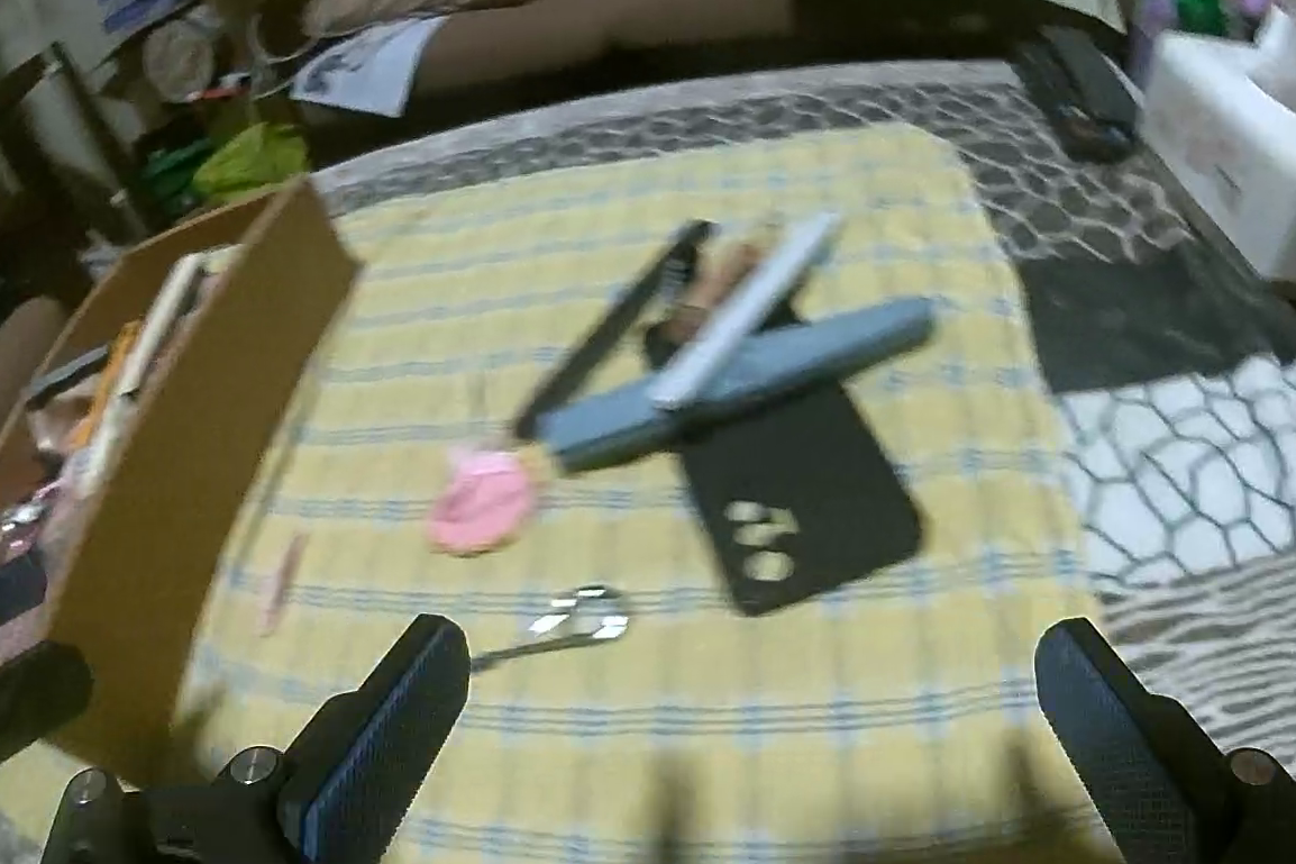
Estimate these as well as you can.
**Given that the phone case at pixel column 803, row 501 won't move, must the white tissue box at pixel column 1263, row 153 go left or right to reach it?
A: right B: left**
B: left

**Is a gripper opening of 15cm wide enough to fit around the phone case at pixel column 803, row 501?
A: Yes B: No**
A: Yes

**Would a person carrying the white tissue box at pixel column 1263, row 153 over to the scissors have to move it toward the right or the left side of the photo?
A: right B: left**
B: left

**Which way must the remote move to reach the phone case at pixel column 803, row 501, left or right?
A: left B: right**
A: left

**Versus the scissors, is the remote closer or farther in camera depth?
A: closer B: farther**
B: farther

